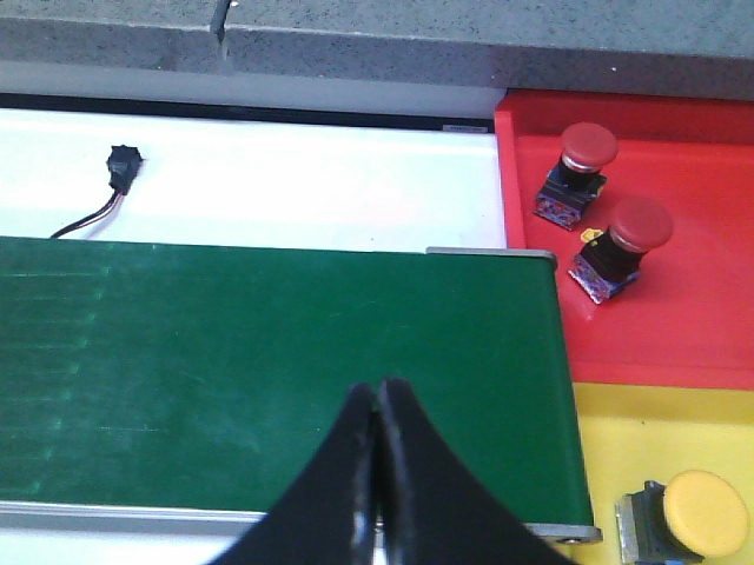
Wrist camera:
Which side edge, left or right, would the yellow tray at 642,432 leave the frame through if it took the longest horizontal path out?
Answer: Left
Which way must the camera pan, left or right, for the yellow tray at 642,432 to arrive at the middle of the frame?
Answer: Right
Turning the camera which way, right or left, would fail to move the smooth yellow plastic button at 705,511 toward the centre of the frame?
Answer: Left
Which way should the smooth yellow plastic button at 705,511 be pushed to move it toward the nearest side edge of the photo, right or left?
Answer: Right
